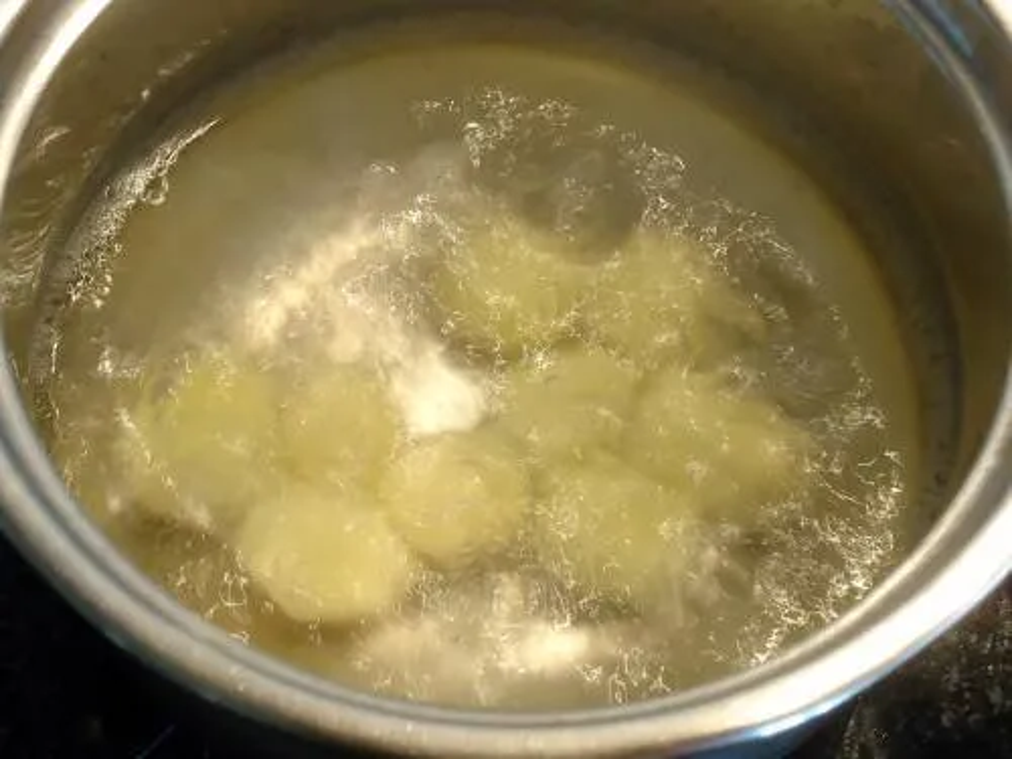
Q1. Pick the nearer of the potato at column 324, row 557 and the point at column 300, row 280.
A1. I'd say the potato at column 324, row 557.

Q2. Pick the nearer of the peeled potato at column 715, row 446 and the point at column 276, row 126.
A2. I'd say the peeled potato at column 715, row 446.

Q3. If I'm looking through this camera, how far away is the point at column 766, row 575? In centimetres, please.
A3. 48.1 cm from the camera.

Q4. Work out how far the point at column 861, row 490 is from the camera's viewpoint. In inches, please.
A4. The depth is 19.6 in.

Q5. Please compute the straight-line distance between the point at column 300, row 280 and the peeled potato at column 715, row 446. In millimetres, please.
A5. roughly 118 mm

